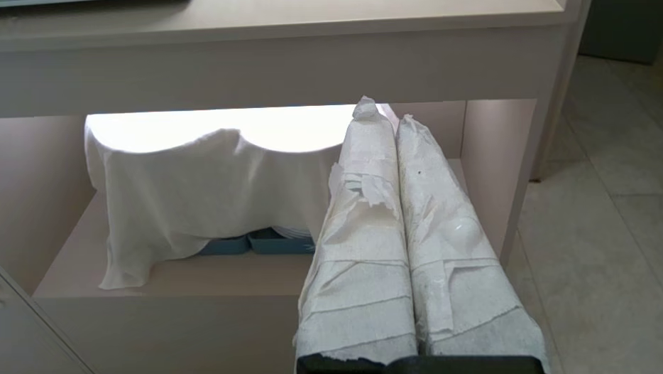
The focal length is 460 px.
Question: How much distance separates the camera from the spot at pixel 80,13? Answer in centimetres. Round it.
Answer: The spot at pixel 80,13 is at a depth of 51 centimetres.

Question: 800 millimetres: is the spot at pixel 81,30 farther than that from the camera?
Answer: no

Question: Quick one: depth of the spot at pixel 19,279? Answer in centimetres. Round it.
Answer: From where the picture was taken, the spot at pixel 19,279 is about 84 centimetres away.

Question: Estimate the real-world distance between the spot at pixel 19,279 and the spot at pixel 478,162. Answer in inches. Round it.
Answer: Between the spot at pixel 19,279 and the spot at pixel 478,162, the distance is 33 inches.

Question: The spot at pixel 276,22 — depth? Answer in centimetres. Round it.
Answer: In camera coordinates, the spot at pixel 276,22 has a depth of 46 centimetres.

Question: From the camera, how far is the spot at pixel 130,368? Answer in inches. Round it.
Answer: Relative to the camera, the spot at pixel 130,368 sits at a depth of 41 inches.

